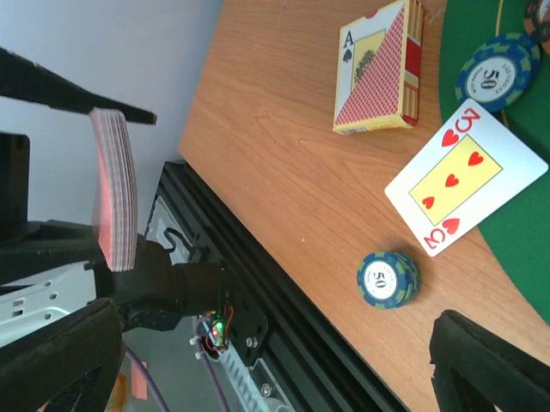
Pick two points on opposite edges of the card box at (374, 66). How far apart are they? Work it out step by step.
Real span ≈ 6.8 cm
Endpoints: (337, 64), (420, 69)
Apparent span = √((420 − 337)² + (69 − 64)²) = 83 px
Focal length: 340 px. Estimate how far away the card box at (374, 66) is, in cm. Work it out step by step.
Distance = focal length × real span / apparent span = 340 × 6.8 / 83 = 27.9 cm
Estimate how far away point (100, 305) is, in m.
0.08
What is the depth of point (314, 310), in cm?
33.5
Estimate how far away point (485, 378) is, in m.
0.07
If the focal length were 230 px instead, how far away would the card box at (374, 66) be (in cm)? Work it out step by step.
Distance = focal length × real span / apparent span = 230 × 6.8 / 83 = 18.8 cm
